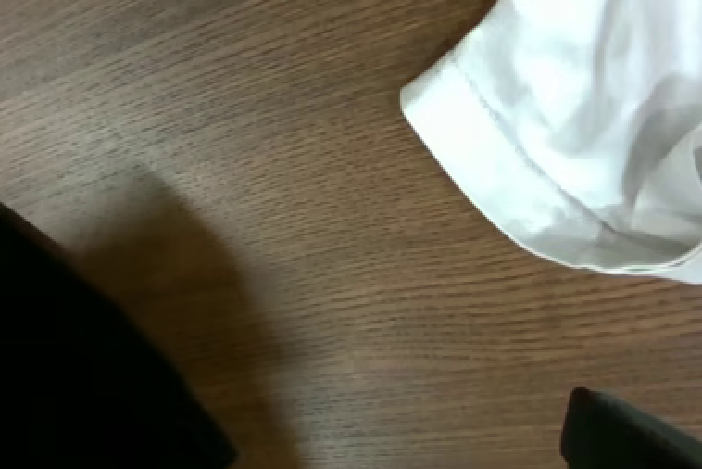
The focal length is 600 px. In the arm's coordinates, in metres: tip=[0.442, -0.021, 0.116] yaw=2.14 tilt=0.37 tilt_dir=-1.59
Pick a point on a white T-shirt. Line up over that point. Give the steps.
White T-shirt: at (647, 114)
Spot straight below the gripper: (399, 218)
Gap right in the picture: about 0.072 m
Gap up in the picture: about 0.040 m
Picture right, in the arm's axes = (cos(yaw), sin(yaw)) = (cos(2.14), sin(2.14)) = (-0.539, 0.842)
Picture up, in the arm's axes = (-sin(yaw), cos(yaw)) = (-0.842, -0.539)
Move = gap right * picture right + gap up * picture up = 0.072 * (-0.539, 0.842) + 0.040 * (-0.842, -0.539) = (-0.072, 0.039) m
Target = tip + move = (0.442, -0.021) + (-0.072, 0.039) = (0.370, 0.018) m
Length of the move = sqrt((-0.072)^2 + 0.039^2) = 0.082 m
Lined up before the move (within 0.02 m)? 0.082 >= 0.02, so no
